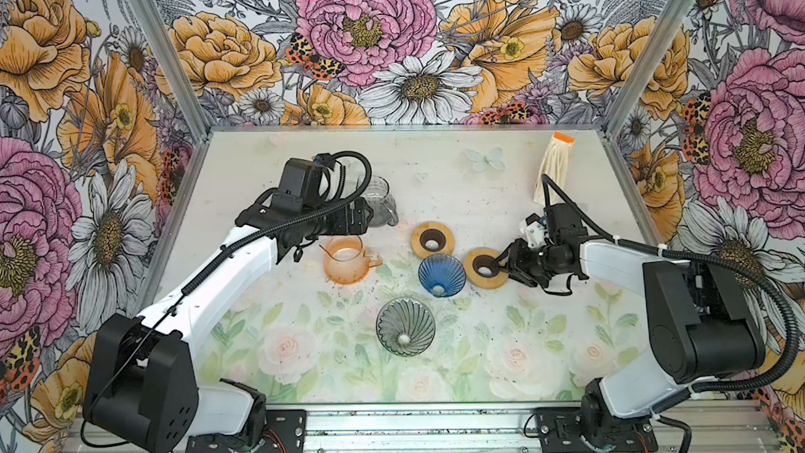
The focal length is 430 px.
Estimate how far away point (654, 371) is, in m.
0.544
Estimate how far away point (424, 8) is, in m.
0.998
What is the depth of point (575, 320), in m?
0.887
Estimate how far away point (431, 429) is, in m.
0.771
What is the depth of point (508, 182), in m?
1.125
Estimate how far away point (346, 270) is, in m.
0.953
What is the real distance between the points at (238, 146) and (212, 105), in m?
0.142
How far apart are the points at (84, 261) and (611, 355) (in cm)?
102.4
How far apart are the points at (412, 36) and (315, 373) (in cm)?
78.0
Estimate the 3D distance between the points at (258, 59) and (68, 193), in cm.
52.9
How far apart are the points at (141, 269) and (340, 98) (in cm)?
64.4
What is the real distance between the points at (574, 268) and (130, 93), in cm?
96.6
